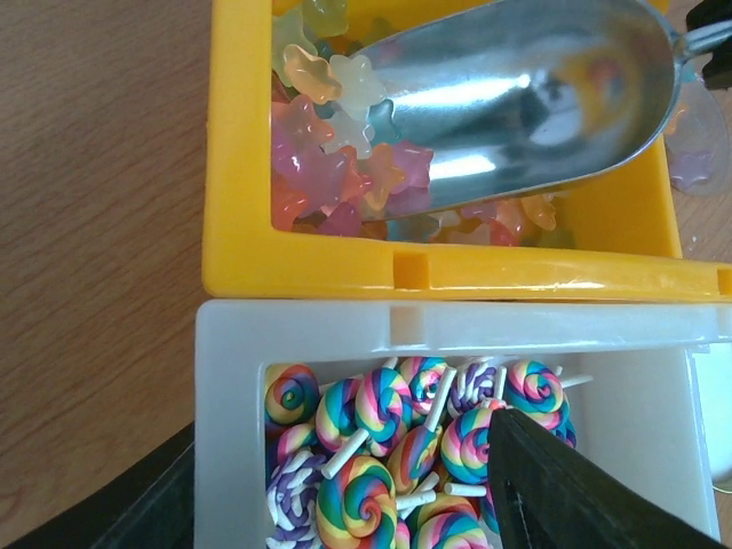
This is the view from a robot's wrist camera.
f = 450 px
Query: I'd like to know the distance between the candies at (x=333, y=127) and the scoop at (x=526, y=103).
1. 60mm
2. 18mm
3. 33mm
4. 110mm
Result: 1.
Query: Depth of the candies at (x=333, y=127) from the viewer?
1. 33mm
2. 275mm
3. 136mm
4. 67mm
Result: 3.
Query: What's the range from the camera to the scoop at (x=526, y=103)?
1. 137mm
2. 217mm
Result: 1.
Query: More than 70mm between the camera and the spot at pixel (x=53, y=454)?
1. No
2. Yes
Result: 2.
Query: Find the distance between the spot at pixel (x=96, y=311) and the spot at pixel (x=53, y=454).
1. 71mm
2. 40mm
3. 124mm
4. 23mm
Result: 2.
Query: How far away from the viewer does the spot at pixel (x=32, y=46) sit?
1. 135mm
2. 234mm
Result: 1.
Query: Please tell me the depth of the spot at pixel (x=496, y=160) as seen from the camera.
1. 1158mm
2. 285mm
3. 575mm
4. 142mm
Result: 4.
